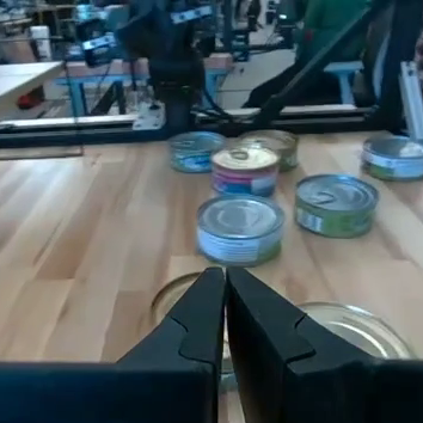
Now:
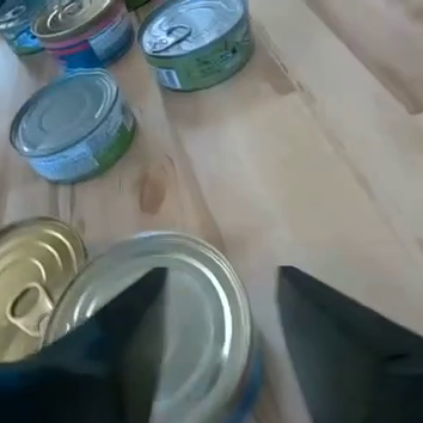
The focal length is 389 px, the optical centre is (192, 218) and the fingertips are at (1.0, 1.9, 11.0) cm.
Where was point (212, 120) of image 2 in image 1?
[344, 259]
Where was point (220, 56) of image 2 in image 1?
[356, 221]
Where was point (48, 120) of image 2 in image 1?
[223, 217]
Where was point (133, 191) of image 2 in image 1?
[282, 285]
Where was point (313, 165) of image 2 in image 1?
out of view
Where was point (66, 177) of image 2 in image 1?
[225, 259]
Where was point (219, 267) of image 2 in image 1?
[381, 336]
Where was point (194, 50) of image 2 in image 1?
[342, 210]
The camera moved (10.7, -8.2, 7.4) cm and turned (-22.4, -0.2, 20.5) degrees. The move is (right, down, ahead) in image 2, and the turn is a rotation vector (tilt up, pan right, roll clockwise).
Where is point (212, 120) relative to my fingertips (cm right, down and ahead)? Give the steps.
In image 1: (344, 259)
Lens distortion: small
Corrected for the turn = (344, 259) rotated by (22.4, 0.2, -20.5) degrees = (332, 45)
Disparity in x = 332 - 212 = 120 px
Pixels from centre = 332 - 192 = 140 px
Depth = (focal length · move right - pixels from centre · move ahead) / disparity = (389 · 10.7 - 140 · 7.4) / 120 = (4162.3 - 1036) / 120 = 3126.3 / 120 = 26.1 cm
Right of the camera = (x - centre x) · depth / focal length = (212 - 192) · 26.1 / 389 = 1.3 cm
Down from the camera = (y - centre y) · depth / focal length = (120 - 218) · 26.1 / 389 = -6.6 cm
From the fingertips = (right, down, depth) - fingertips = (1.3, -6.6, 26.1) - (1.0, 1.9, 11.0) = (0.3, -8.5, 15.1) cm
Would the fingertips close on that exact spot? no
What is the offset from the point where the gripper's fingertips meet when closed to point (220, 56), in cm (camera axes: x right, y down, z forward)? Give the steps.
In image 1: (356, 221)
Lens distortion: small
Corrected for the turn = (356, 221) rotated by (22.4, 0.2, -20.5) degrees = (336, -3)
Disparity in x = 336 - 220 = 116 px
Pixels from centre = 336 - 192 = 144 px
Depth = (focal length · move right - pixels from centre · move ahead) / disparity = (389 · 10.7 - 144 · 7.4) / 116 = (4162.3 - 1065.6) / 116 = 3096.7 / 116 = 26.7 cm
Right of the camera = (x - centre x) · depth / focal length = (220 - 192) · 26.7 / 389 = 1.9 cm
Down from the camera = (y - centre y) · depth / focal length = (56 - 218) · 26.7 / 389 = -11.1 cm
From the fingertips = (right, down, depth) - fingertips = (1.9, -11.1, 26.7) - (1.0, 1.9, 11.0) = (0.9, -13.0, 15.7) cm
Would the fingertips close on that exact spot? no
